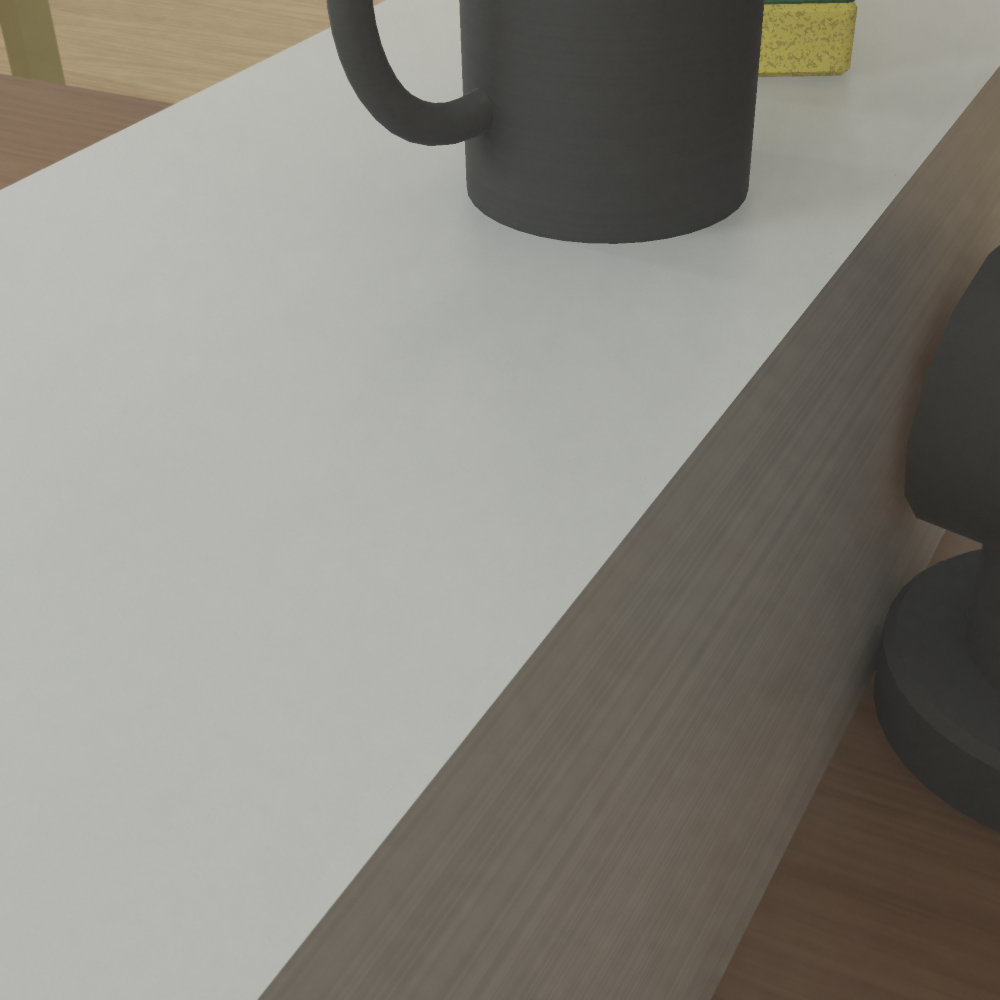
Measured from the camera, the spot at pixel (735, 864) sits behind the spot at pixel (9, 551) by 164 mm.
The z-distance from the camera to the spot at pixel (822, 701) is 461 mm.
How much farther the spot at pixel (693, 232) is than the spot at pixel (367, 539) from the camera: 97 mm.
The distance between the lens and the spot at pixel (303, 878) is 184 mm.
The spot at pixel (367, 539) and the spot at pixel (303, 878) sit about 73 mm from each other.
From the lens, the spot at pixel (881, 645) is about 522 mm away.
